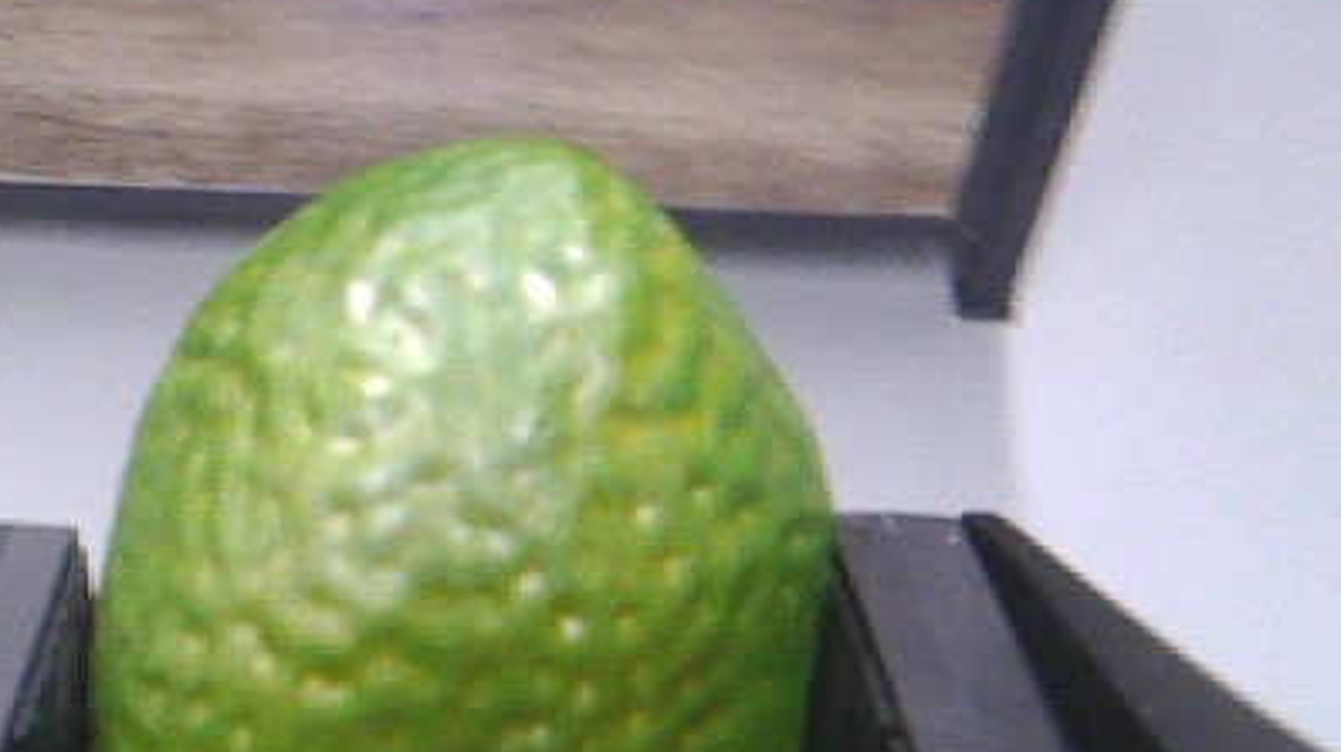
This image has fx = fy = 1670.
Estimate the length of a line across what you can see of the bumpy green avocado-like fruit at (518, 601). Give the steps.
Actual size: about 4.9 cm
Endpoints: (103, 601), (817, 601)
Size in the image = 817 - 103 = 714 px
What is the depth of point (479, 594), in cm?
9.9
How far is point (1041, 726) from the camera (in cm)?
10.0
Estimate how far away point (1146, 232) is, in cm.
150.5
